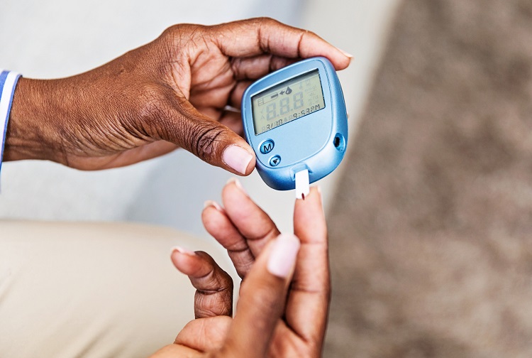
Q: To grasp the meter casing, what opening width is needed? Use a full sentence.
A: The meter casing is roughly 0.060 m across.
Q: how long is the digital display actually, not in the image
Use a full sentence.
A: The longest side of the digital display is approximately 0.044 m.
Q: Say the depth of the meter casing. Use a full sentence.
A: The distance between the lens and the meter casing is 0.442 m.
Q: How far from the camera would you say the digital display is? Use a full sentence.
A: The distance from the camera to the digital display is 0.460 m.
